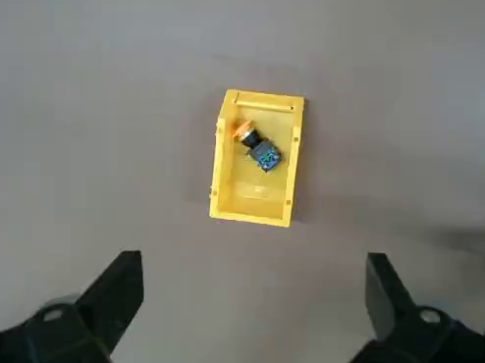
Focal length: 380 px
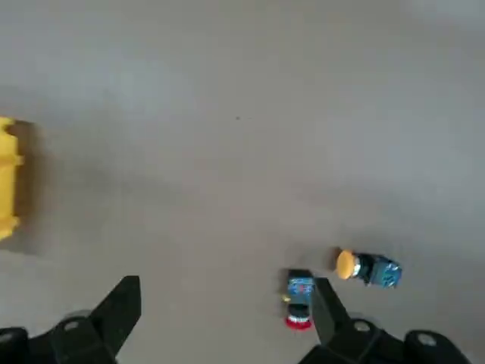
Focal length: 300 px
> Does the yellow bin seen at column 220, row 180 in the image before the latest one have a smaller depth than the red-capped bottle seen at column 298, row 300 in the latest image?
Nope.
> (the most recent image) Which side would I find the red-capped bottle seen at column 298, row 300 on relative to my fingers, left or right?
Right.
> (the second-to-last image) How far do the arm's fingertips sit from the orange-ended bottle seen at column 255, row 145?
0.422m.
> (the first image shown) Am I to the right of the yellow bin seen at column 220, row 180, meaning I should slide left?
Yep.
